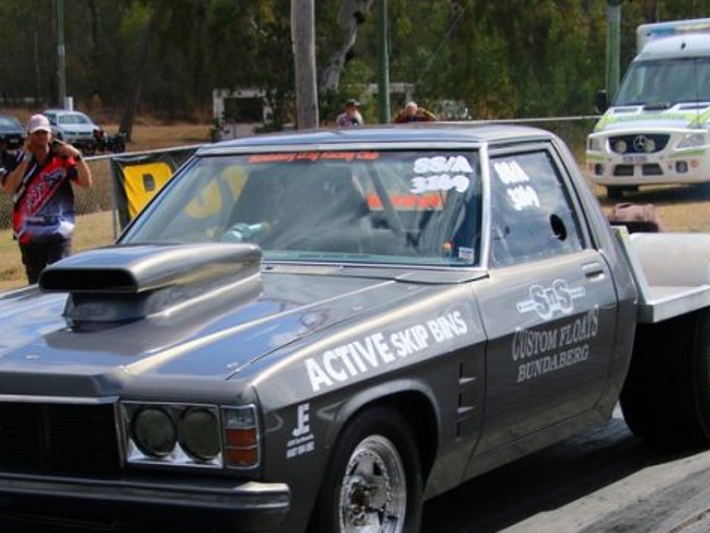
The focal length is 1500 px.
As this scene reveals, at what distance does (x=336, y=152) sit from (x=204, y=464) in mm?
2188

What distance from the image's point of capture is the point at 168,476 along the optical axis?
4637 millimetres

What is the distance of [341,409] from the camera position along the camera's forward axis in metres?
4.92

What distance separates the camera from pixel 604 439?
7979 millimetres

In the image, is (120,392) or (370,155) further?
(370,155)

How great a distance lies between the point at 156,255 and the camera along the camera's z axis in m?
5.40

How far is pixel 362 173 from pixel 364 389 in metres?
1.54

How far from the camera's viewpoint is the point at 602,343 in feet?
21.7

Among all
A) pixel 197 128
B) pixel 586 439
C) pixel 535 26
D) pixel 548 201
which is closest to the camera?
pixel 548 201

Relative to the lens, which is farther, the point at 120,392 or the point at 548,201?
the point at 548,201

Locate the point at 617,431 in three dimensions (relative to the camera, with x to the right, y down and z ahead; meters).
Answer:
(1.41, 0.89, 8.18)

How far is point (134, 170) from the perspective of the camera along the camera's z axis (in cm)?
1638

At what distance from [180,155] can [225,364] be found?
14001 mm

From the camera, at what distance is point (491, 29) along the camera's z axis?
146 ft

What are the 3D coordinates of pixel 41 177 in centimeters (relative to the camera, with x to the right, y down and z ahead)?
(-232, -66, 1097)

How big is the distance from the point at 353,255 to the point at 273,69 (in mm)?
38549

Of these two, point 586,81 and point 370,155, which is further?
point 586,81

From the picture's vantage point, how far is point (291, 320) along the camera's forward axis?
204 inches

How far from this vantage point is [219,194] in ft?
21.4

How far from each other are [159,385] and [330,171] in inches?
78.1

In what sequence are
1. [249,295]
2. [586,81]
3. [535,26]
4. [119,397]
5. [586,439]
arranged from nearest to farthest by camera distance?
[119,397] → [249,295] → [586,439] → [535,26] → [586,81]

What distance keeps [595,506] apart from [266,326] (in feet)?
7.24

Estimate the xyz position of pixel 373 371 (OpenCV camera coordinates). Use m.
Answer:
(0.06, 0.36, 5.08)
